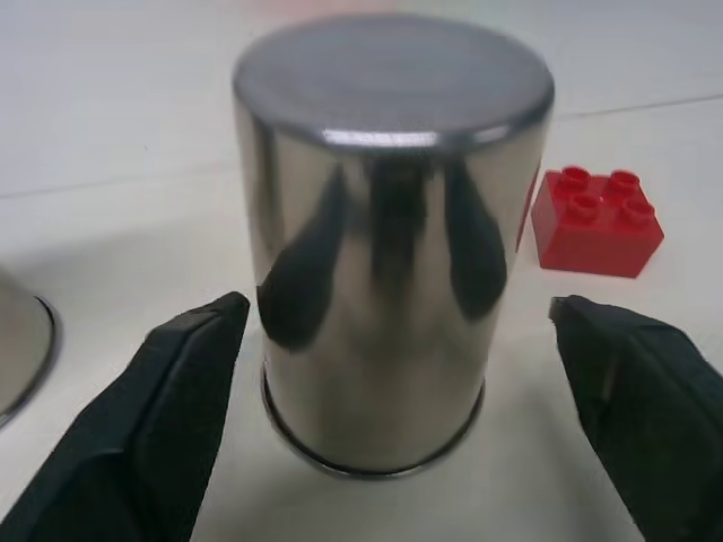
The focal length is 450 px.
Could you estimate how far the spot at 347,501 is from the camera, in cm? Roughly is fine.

approx. 10 cm

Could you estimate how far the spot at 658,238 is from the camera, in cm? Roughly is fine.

approx. 15 cm

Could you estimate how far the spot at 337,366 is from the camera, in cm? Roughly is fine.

approx. 8 cm

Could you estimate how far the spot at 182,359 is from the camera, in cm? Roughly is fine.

approx. 7 cm

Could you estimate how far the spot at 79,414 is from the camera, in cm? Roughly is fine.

approx. 6 cm

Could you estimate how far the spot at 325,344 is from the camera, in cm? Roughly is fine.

approx. 8 cm

